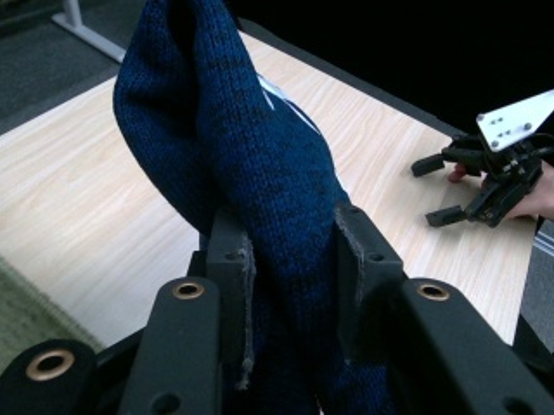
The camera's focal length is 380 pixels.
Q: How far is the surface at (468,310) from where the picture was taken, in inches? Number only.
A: 2.6
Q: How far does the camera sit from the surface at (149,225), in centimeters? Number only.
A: 39.6
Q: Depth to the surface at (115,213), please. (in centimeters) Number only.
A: 39.5
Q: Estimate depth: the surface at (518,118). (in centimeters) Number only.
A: 40.5
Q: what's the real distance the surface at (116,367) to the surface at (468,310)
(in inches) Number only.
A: 2.4
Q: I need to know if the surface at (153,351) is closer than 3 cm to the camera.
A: Nope
